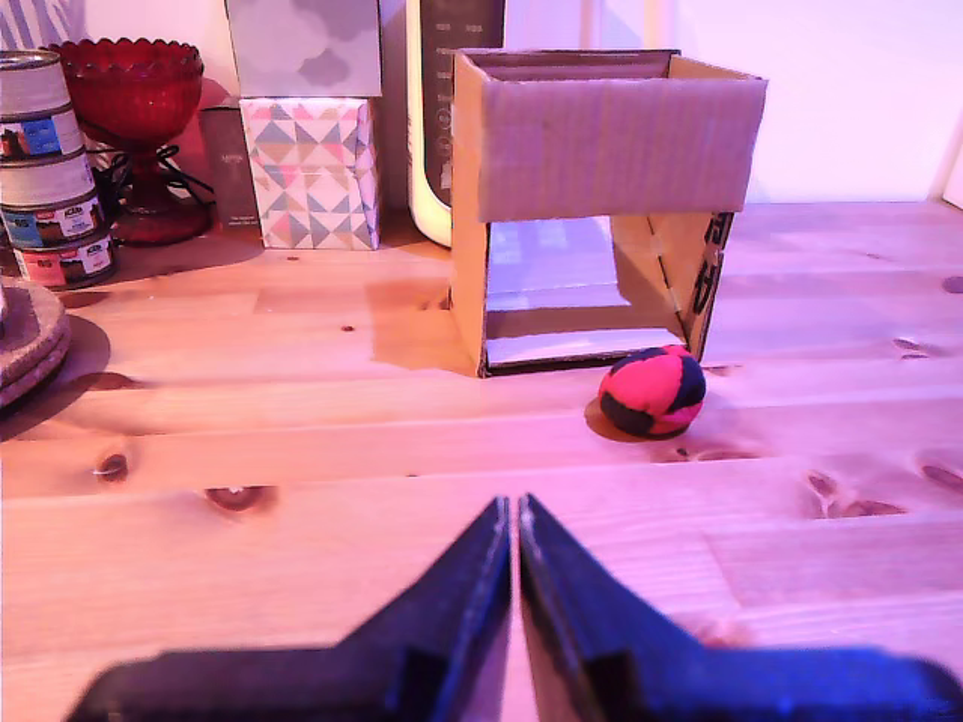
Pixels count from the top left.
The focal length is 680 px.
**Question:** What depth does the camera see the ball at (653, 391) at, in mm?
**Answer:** 353 mm

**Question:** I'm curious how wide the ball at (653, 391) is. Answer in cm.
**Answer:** 5.5 cm

